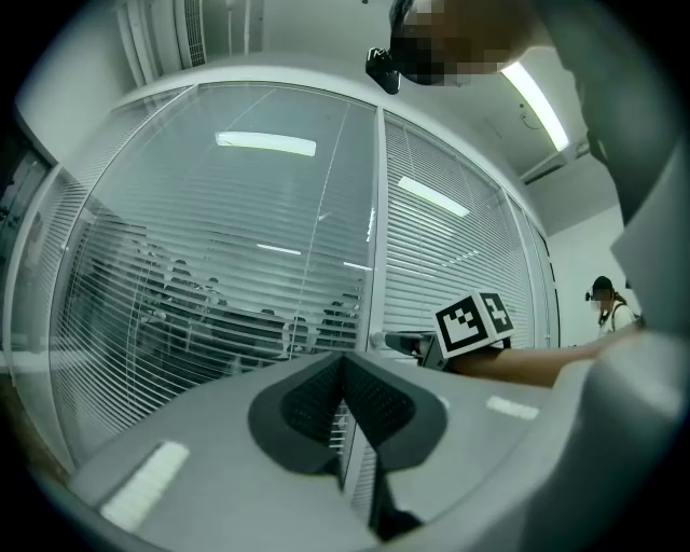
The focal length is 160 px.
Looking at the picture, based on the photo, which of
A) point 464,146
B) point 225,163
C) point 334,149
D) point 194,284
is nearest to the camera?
point 194,284

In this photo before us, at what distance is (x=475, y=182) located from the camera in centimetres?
76.7

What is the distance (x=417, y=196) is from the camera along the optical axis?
0.540m

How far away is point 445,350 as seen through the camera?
0.535 ft

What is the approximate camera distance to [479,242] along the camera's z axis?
23.27 inches

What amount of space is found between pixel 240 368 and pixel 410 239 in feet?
1.794

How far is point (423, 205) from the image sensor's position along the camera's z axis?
53.5cm

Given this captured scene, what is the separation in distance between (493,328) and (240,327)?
40.7cm

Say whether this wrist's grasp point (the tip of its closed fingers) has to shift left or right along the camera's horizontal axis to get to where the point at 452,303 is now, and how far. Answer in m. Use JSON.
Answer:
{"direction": "right", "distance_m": 0.122}

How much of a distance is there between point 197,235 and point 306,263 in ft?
0.912

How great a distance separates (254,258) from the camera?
1.101 feet

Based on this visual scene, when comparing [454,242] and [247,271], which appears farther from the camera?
[454,242]

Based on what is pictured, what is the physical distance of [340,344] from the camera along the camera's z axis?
13.50 inches

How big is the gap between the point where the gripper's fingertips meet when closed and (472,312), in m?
0.141

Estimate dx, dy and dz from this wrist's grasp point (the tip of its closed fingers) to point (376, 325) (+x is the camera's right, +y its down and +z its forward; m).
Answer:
(0.063, 0.061, 0.247)

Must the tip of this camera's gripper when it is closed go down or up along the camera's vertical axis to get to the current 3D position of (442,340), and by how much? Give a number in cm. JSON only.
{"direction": "down", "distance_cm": 2.6}

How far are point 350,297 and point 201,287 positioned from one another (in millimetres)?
340

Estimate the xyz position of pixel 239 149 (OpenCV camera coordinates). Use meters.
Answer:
(-0.336, -0.399, 0.386)

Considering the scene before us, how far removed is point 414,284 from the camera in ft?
1.433

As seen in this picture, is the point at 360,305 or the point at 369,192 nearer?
the point at 360,305

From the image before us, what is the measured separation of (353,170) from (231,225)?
398 mm

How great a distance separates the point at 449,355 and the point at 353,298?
0.245m

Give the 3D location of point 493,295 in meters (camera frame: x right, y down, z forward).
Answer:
(0.183, 0.027, 0.160)

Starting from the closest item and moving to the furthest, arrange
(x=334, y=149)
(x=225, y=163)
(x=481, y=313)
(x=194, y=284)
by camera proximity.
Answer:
1. (x=481, y=313)
2. (x=194, y=284)
3. (x=225, y=163)
4. (x=334, y=149)

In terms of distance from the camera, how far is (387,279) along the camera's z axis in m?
0.415

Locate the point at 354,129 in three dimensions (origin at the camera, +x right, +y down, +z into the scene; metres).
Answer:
(0.036, -0.610, 0.551)

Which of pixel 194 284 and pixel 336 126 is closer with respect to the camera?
pixel 194 284
